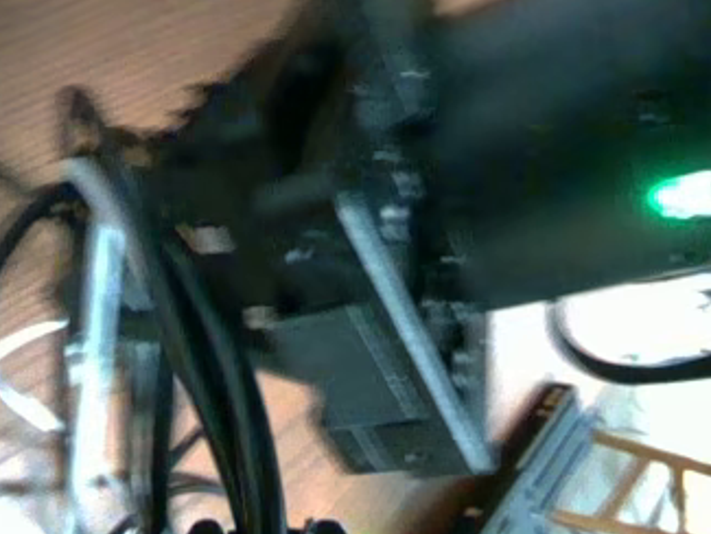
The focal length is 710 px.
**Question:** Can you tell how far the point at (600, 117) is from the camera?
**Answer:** 11.6 centimeters

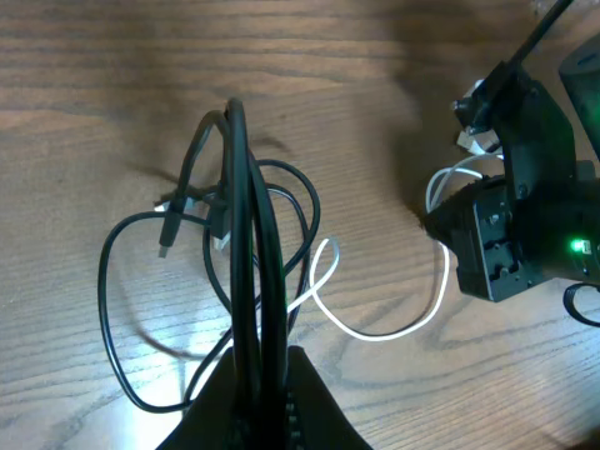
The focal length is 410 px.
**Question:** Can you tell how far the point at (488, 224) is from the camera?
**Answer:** 24.6 centimeters

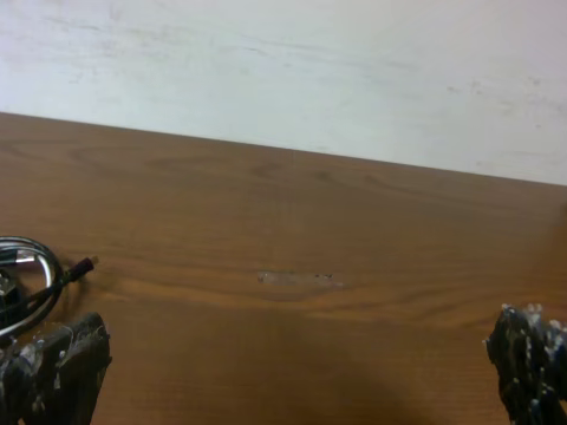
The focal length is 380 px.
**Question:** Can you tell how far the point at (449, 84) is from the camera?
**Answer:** 56.2 centimeters

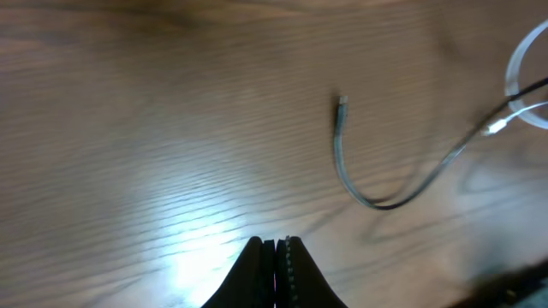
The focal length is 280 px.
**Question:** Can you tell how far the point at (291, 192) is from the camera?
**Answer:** 25.5 centimeters

